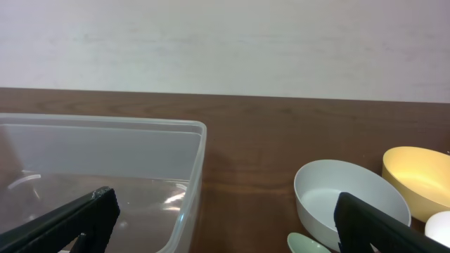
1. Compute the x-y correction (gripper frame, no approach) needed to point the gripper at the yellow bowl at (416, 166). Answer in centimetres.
28.8 right and 12.4 down
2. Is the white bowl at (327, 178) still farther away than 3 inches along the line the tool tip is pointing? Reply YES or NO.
YES.
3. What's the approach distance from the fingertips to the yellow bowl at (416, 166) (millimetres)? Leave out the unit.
212
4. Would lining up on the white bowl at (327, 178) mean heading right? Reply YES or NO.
YES.
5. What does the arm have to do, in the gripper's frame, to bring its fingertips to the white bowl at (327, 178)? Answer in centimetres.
14.3 right, 12.6 down and 18.6 forward
